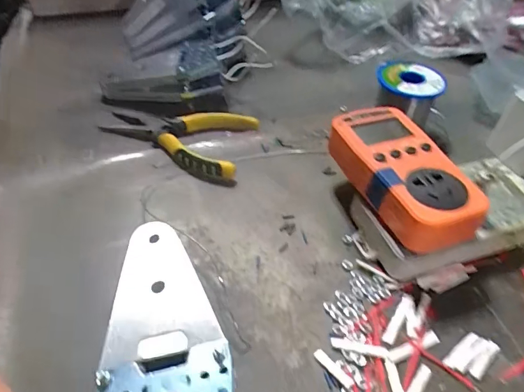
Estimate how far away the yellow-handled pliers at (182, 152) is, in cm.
41.3
